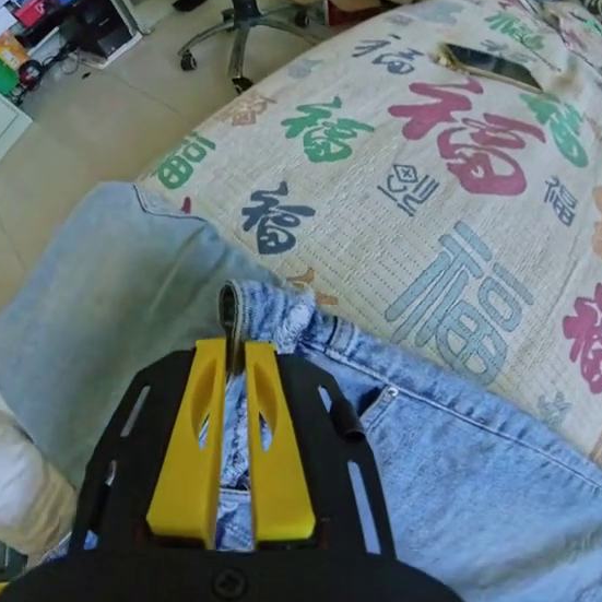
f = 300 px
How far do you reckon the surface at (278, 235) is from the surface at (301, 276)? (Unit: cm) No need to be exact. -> 5
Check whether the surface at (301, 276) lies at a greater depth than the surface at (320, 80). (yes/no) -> No
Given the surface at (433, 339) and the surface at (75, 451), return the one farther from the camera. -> surface at (433, 339)
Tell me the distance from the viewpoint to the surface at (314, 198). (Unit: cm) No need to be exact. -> 34
